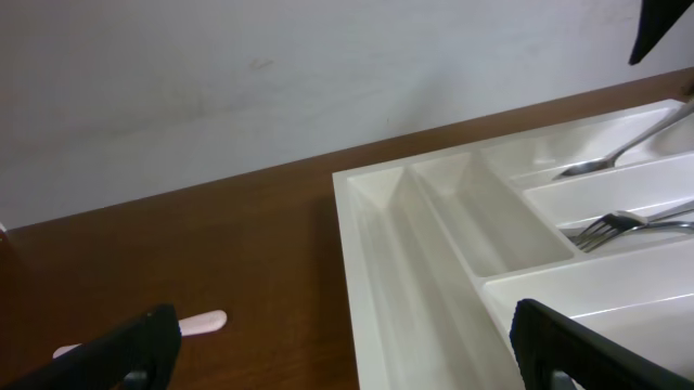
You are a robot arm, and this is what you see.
the spot at pixel [143, 16] z distance from camera (centimeters)	50.4
the spot at pixel [300, 135] depth estimate (centimeters)	61.2
depth of the spot at pixel [115, 237] (centimeters)	51.6
nearer item, the spot at pixel [628, 219] vs the spot at pixel [257, 163]	spot at pixel [628, 219]
Euclidean the spot at pixel [143, 16]–the spot at pixel [257, 163] (centimeters)	27.0
